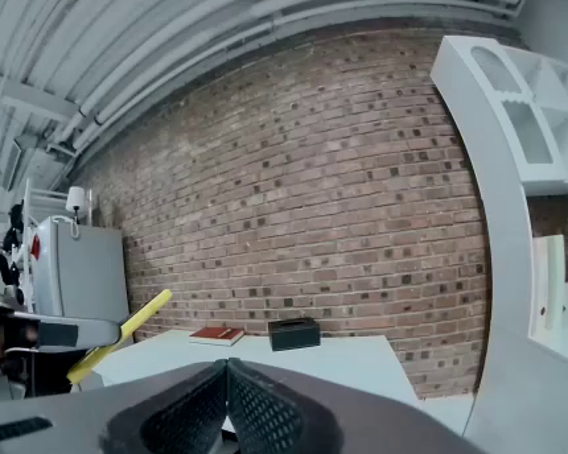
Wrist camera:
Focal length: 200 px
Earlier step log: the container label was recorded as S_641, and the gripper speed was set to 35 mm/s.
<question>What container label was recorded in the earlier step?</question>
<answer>S_641</answer>
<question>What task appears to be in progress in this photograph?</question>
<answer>The gripper appears to be positioned near a white table holding a few objects, although the specific task is not clear.</answer>
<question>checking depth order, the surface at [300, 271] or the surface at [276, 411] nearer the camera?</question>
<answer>The surface at [276, 411]</answer>
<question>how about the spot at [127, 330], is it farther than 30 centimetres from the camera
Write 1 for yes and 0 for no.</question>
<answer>0</answer>
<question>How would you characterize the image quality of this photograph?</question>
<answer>The image shows strong wide-angle distortion and is somewhat soft, with the closest parts of the gripper appearing blurred.</answer>
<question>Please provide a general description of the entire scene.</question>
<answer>A dark gripper extends into the bottom of the view in front of a white table bearing a reddish book-like item and a black box. A large brick wall rises behind the table beneath a ceiling with exposed pipes. A grey refrigerator-like appliance with a small lamp on top stands to the left, and a white shelving structure stands to the right.</answer>
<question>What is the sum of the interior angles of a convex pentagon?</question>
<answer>540 degrees</answer>
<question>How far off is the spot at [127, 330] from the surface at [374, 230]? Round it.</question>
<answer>92 centimetres</answer>
